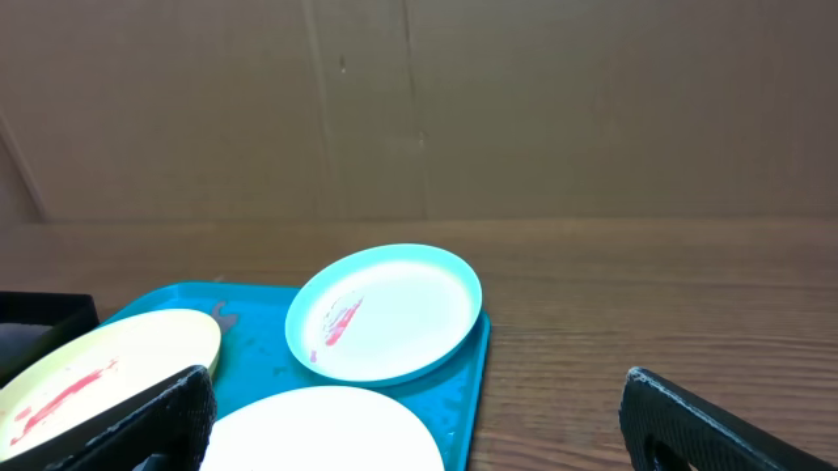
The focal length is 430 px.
Relative to the photo, should the white plate at (321, 429) be pushed down or up so it arrives at the light blue plate at (386, 314)?
Answer: up
With the white plate at (321, 429) as the goal, is the required motion of the yellow-green plate at (113, 366) to the left or to the right in the image?
Answer: right
Which horizontal direction does the yellow-green plate at (113, 366) take toward the light blue plate at (386, 314) in this image, right or left?
Answer: right
